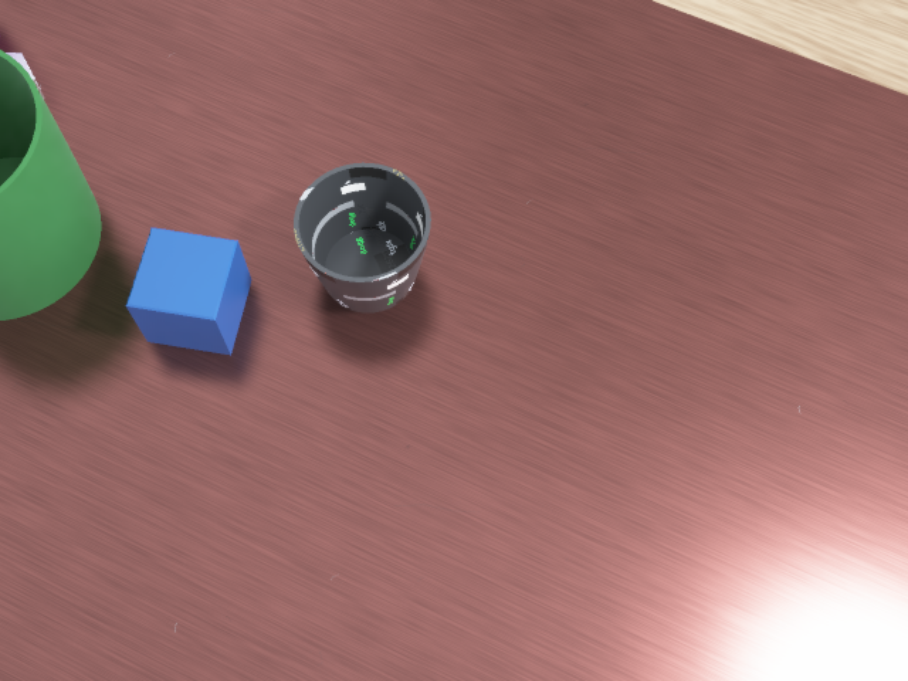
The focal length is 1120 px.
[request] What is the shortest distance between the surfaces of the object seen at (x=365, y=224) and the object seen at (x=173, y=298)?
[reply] Approx. 1.1 inches.
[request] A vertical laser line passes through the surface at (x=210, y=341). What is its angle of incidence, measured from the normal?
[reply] Approx. 90 deg.
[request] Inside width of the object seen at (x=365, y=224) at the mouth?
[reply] Approx. 2.3 inches.
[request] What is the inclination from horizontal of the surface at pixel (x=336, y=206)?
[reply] Approx. 81 deg.
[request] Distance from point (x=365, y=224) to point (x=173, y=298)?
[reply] Approx. 4.1 inches.
